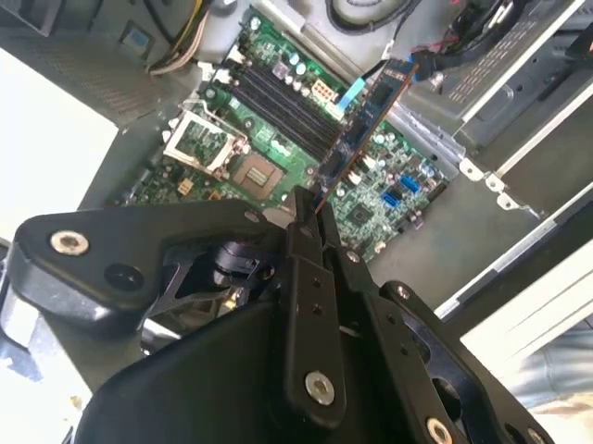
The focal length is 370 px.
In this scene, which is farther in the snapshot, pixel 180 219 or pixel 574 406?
pixel 574 406

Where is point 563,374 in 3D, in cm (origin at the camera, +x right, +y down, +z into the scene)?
(62.2, 35.5, 84.2)

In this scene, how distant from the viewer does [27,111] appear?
20.7 cm

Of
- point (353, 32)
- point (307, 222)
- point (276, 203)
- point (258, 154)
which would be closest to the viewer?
point (307, 222)

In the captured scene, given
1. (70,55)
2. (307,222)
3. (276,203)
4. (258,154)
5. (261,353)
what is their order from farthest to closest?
(276,203)
(258,154)
(70,55)
(307,222)
(261,353)

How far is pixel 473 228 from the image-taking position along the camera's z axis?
0.31 m

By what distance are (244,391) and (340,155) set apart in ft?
0.35

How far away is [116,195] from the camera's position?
0.33 metres

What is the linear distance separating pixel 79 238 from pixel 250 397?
0.05 meters

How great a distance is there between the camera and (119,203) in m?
0.37

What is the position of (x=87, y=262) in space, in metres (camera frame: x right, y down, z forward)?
(-0.039, 0.008, 0.068)

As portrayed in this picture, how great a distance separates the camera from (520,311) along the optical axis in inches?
9.46

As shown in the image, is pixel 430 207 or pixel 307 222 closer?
pixel 307 222

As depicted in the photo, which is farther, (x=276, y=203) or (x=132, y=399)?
(x=276, y=203)

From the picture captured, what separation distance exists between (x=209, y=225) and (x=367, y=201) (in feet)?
0.99

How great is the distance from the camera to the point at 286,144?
0.36m

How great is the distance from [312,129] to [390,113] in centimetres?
7.7

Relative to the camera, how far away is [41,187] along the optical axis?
0.23m

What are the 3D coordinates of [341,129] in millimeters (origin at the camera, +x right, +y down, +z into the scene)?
(43, -88, 347)

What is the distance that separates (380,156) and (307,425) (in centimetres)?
32.7

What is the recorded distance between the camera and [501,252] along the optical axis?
0.27 metres

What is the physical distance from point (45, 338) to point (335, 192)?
32.9cm

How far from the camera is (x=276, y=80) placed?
12.79 inches
